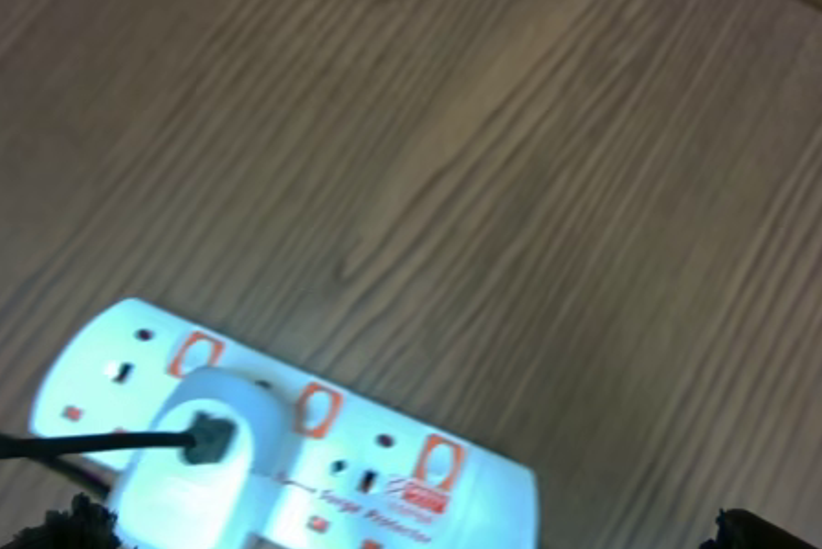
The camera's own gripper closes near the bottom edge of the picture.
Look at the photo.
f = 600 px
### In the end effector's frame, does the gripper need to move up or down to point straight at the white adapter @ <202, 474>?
It's down in the gripper's frame.

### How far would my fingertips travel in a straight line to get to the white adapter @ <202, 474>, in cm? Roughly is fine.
It measures 13 centimeters.

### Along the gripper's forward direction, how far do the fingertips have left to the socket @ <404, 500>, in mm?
Approximately 109 millimeters.

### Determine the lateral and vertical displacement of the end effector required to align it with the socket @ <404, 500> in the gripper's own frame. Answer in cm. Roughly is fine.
It's 1 centimeter left and 9 centimeters down.

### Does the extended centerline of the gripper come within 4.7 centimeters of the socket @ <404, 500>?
no

